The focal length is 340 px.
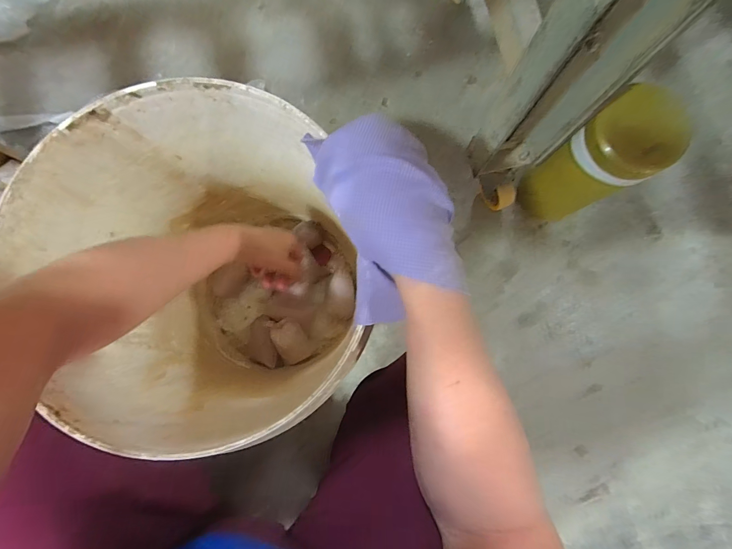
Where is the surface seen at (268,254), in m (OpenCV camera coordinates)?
(-0.119, -0.024, 0.417)

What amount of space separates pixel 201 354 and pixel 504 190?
1.795ft

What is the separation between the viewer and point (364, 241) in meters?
0.25

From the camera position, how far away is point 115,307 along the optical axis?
25.1 centimetres

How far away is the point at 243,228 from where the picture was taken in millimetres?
394

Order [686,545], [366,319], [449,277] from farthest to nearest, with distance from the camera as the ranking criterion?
[686,545] > [366,319] > [449,277]

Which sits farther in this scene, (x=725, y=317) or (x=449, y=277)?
(x=725, y=317)

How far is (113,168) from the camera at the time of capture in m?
0.34

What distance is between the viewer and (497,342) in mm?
624

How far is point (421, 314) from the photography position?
230 mm

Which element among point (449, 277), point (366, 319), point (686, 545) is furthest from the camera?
point (686, 545)

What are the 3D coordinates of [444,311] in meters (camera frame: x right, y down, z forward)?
(0.052, 0.024, 0.226)

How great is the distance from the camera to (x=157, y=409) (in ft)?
1.07

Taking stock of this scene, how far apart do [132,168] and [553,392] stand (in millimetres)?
714

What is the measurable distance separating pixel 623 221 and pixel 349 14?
0.68 m

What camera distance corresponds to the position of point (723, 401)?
57.0 cm

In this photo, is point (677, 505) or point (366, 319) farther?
point (677, 505)

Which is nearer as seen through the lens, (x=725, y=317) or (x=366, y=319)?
(x=366, y=319)

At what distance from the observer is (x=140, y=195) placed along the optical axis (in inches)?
15.65

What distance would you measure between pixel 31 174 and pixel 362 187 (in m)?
0.27

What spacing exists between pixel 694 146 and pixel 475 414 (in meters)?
0.81

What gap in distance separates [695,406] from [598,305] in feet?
0.71

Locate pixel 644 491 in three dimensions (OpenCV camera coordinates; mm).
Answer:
(480, 375, 587)
